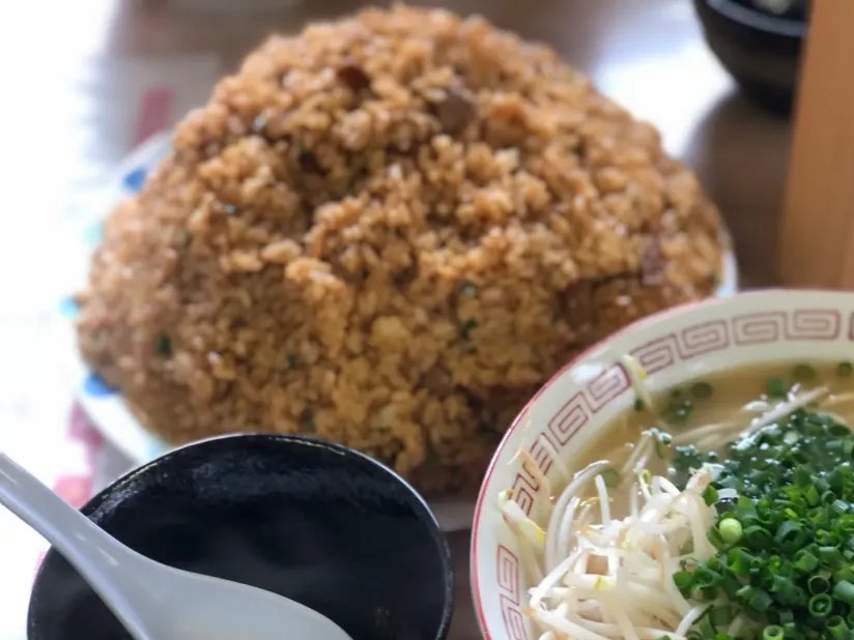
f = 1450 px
**Question:** Is the fried rice mound more distant from the camera than 300 millimetres? Write 1 for yes and 0 for no.
**Answer:** 1

**Question:** Is the separation between pixel (451,436) and the camera under 940 millimetres? Write 1 for yes and 0 for no.
**Answer:** 1

**Question:** 300 millimetres — is pixel (237,448) closer than that to the camera? Write 1 for yes and 0 for no.
**Answer:** 0

